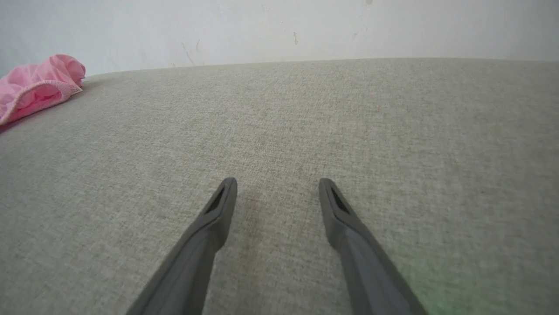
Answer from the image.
Prompt: Which is the far one, pixel x=408, y=221 or pixel x=53, y=19?
Response: The more distant is pixel x=53, y=19.

Prompt: Which is the far one, pixel x=251, y=243 or pixel x=60, y=23?
Response: The more distant is pixel x=60, y=23.

Prompt: Which is the far one, pixel x=506, y=55 or pixel x=459, y=278?
Response: The more distant is pixel x=506, y=55.

